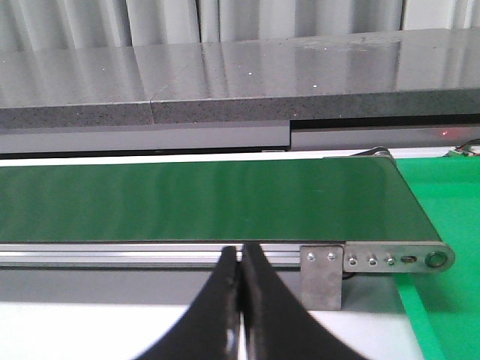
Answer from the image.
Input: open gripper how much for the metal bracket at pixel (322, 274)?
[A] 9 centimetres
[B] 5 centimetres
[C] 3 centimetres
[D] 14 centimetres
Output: [C] 3 centimetres
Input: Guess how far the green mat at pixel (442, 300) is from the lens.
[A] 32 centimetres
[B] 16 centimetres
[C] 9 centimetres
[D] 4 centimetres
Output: [A] 32 centimetres
